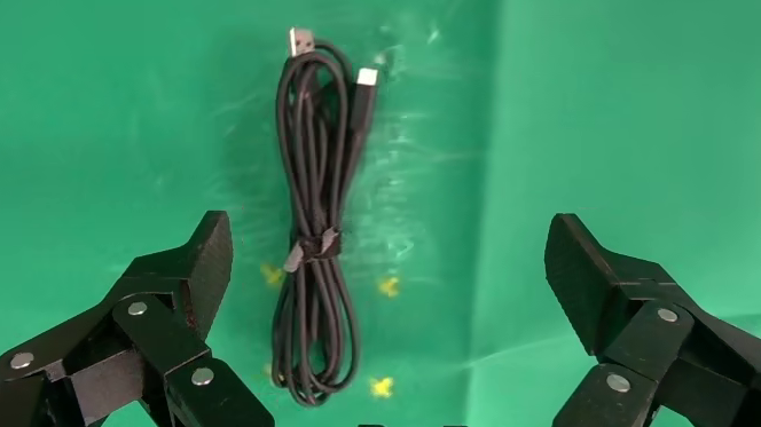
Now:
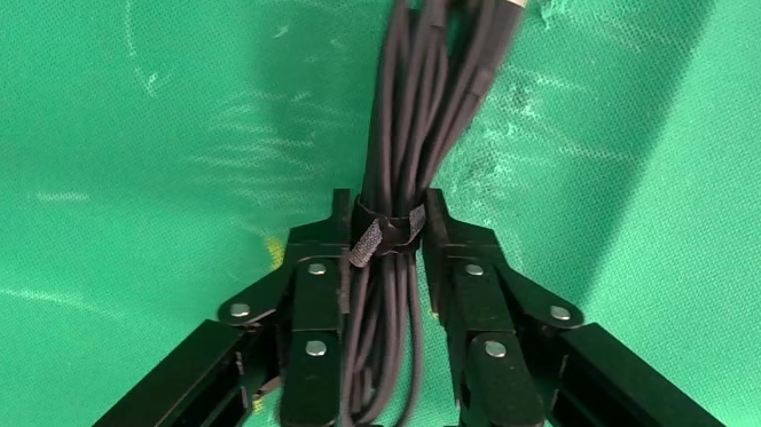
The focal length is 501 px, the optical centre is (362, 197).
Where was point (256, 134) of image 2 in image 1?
[232, 198]
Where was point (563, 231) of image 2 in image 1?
[452, 213]
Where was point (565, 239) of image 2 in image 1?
[455, 218]
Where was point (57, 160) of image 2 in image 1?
[118, 244]
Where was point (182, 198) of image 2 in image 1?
hidden
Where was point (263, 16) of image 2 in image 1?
[216, 123]
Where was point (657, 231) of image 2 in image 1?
[518, 197]
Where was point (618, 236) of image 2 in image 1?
[492, 207]
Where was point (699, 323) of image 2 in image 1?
hidden
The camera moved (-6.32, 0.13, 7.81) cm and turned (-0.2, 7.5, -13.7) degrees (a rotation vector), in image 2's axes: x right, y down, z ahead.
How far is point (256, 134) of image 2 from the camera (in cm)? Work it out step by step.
In image 1: (232, 198)
Lens distortion: small
With the camera's turn undone = (232, 198) rotated by (0.2, -7.5, 13.7) degrees = (164, 156)
Disparity in x = 164 - 256 = -92 px
Pixels from centre = 164 - 362 = -198 px
Depth = (focal length · move right - pixels from centre · move ahead) / disparity = (501 · (-6.32) - (-198) · 7.81) / (-92) = (-3166.32 - (-1546.38)) / (-92) = -1619.94 / (-92) = 17.6 cm
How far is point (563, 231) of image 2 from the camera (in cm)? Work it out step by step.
In image 1: (452, 213)
Lens distortion: small
With the camera's turn undone = (452, 213) rotated by (0.2, -7.5, 13.7) degrees = (380, 224)
Disparity in x = 380 - 563 = -183 px
Pixels from centre = 380 - 362 = 18 px
Depth = (focal length · move right - pixels from centre · move ahead) / disparity = (501 · (-6.32) - 18 · 7.81) / (-183) = (-3166.32 - 140.58) / (-183) = -3306.9 / (-183) = 18.1 cm
